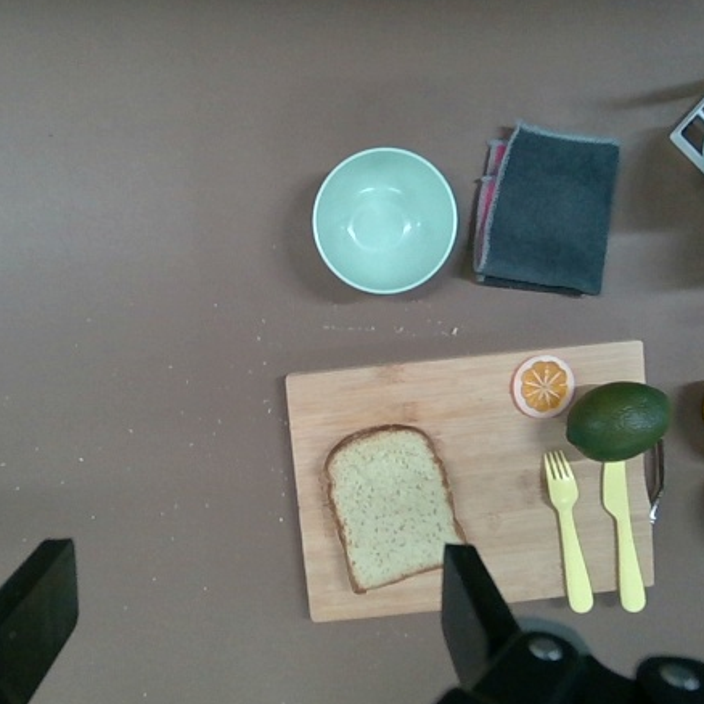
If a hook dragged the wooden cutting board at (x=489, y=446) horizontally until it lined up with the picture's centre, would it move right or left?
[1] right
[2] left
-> [2] left
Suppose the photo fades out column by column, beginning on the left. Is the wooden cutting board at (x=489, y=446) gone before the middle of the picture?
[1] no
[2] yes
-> [1] no
